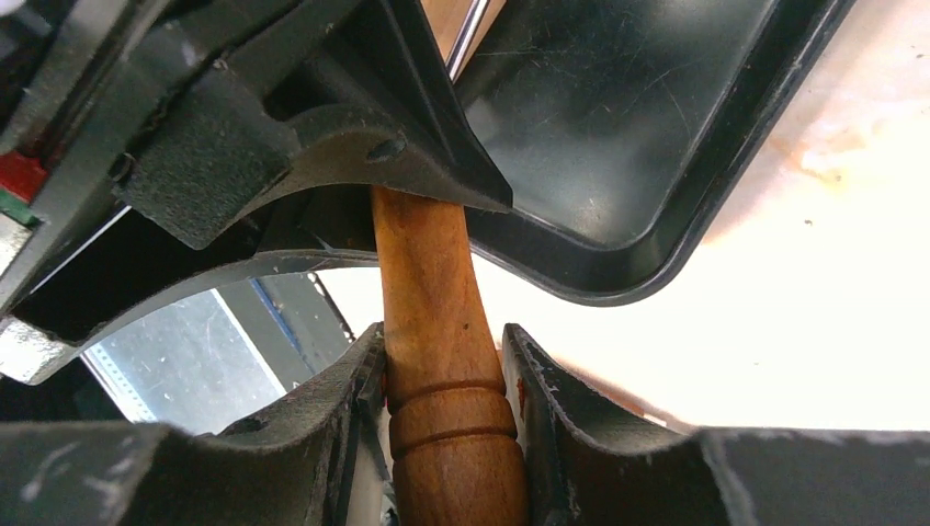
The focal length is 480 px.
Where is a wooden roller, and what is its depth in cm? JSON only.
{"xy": [460, 476], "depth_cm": 9.1}
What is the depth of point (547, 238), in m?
0.212
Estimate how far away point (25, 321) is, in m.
0.078
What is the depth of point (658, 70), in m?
0.164
